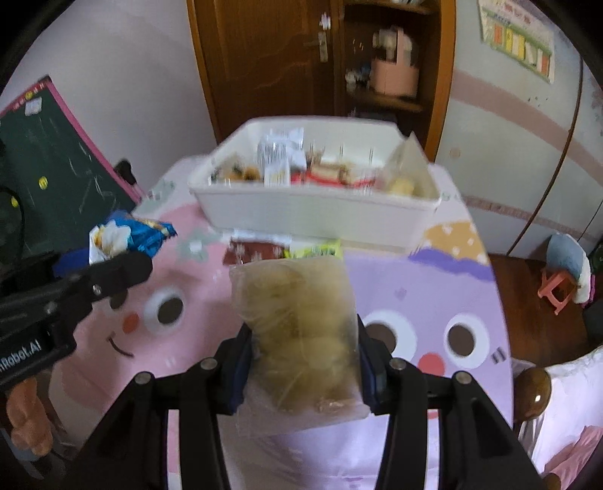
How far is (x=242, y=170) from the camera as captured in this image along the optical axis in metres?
0.316

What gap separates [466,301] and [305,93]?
141.8 cm

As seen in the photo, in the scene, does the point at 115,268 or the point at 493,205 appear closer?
the point at 115,268

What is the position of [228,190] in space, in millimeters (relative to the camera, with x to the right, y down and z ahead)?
(-86, -81, 251)

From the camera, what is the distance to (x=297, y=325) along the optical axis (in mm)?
94

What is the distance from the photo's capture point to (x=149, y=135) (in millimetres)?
848

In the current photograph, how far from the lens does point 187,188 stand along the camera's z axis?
16.64 inches

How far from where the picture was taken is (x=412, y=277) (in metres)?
0.258

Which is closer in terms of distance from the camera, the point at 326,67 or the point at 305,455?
the point at 305,455

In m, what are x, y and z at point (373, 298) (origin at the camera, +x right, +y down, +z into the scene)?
(0.080, 0.043, 0.247)

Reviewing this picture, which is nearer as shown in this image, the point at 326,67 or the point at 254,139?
the point at 254,139

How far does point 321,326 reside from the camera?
0.094 meters

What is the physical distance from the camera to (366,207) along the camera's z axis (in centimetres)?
23.4

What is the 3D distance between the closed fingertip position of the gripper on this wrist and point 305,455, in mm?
140

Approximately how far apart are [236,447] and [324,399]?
162mm

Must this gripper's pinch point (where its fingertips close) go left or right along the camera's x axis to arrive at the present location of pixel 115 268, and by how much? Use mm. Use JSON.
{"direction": "left", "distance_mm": 93}

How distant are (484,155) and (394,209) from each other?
0.863 meters

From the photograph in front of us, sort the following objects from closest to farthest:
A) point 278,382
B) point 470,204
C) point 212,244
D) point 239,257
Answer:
point 278,382 < point 239,257 < point 212,244 < point 470,204

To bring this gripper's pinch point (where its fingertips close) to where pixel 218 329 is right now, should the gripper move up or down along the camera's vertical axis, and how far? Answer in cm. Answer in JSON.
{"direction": "down", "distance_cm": 4.1}

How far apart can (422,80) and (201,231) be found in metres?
0.924

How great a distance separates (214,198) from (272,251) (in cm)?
10.0

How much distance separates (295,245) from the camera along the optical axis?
0.298 meters

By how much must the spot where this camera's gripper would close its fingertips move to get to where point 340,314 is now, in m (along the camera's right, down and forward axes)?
(0.015, -0.013, -0.033)

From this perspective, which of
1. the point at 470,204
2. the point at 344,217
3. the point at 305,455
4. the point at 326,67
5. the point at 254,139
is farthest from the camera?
the point at 326,67

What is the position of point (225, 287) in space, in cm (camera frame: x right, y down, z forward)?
(-9.3, 3.4, 26.8)

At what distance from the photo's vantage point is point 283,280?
0.106m

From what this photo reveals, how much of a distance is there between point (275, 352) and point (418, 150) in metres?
0.342
